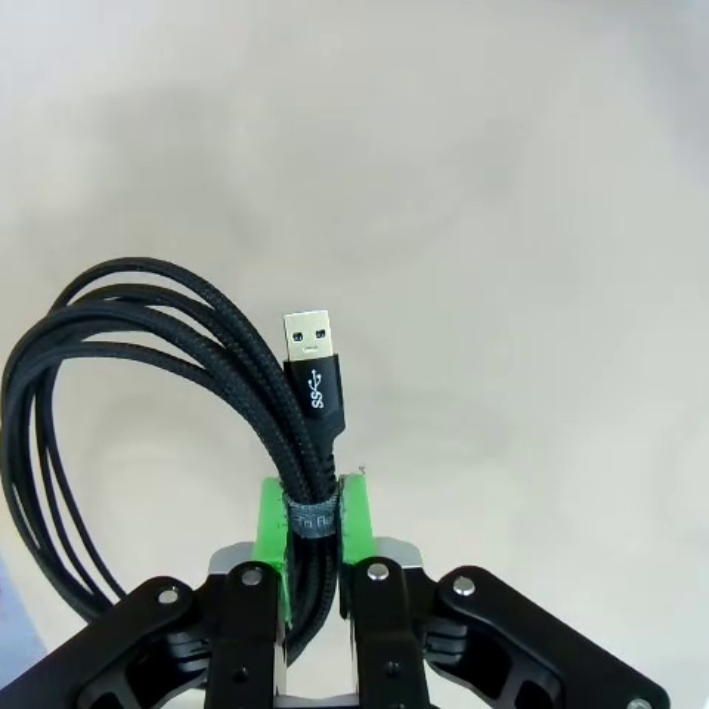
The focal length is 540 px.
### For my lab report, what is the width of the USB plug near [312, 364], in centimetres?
1.2 cm

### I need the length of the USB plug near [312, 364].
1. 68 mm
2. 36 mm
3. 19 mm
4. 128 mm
2

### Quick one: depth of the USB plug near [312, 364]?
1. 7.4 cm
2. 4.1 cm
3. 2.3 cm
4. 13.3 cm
4

